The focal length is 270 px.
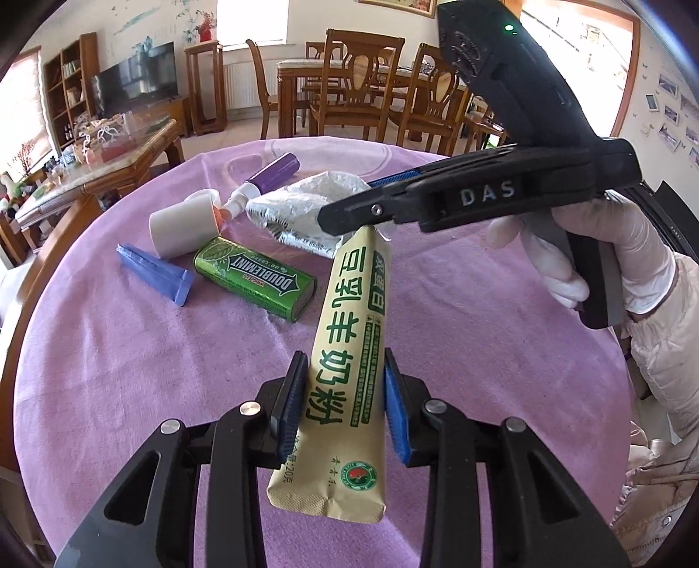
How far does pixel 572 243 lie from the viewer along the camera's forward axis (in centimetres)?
9.8

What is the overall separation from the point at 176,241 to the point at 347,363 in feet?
0.495

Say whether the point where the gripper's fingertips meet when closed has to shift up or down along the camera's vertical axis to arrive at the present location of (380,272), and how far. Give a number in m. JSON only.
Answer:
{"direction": "up", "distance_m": 0.044}

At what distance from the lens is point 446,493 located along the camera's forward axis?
0.044m

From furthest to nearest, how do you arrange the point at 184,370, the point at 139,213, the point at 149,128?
the point at 149,128
the point at 139,213
the point at 184,370

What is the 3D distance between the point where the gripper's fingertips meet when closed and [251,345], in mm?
56

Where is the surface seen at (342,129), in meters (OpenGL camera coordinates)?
(-0.008, 1.593, -2.304)

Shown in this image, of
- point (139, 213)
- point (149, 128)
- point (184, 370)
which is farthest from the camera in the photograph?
point (149, 128)

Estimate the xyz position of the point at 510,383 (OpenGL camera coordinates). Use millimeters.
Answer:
(110, -60, -146)

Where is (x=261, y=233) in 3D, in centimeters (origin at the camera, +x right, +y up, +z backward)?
(-6.4, 4.6, -20.2)

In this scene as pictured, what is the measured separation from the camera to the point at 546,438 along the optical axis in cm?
12.0

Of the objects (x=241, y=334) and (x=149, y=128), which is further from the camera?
(x=149, y=128)

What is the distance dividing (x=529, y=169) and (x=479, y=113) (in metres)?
3.416

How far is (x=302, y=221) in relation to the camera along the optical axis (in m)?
0.143

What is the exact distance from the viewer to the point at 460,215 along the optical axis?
9.1 cm

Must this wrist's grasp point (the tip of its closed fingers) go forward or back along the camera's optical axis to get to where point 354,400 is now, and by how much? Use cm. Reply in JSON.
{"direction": "back", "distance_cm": 3.6}

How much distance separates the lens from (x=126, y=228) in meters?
0.190

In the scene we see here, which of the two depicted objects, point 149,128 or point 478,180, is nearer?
point 478,180

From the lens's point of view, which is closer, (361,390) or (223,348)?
(361,390)

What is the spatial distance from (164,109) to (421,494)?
3.324 m

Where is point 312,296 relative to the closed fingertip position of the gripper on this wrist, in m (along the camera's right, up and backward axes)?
(-0.019, 0.032, -0.041)

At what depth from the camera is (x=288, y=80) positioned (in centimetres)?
131.4

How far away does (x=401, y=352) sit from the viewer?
15.5 cm

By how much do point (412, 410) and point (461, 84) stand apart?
6.368 ft

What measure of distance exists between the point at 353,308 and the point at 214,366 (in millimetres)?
87

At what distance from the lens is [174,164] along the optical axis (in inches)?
62.99

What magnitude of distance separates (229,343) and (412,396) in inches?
4.33
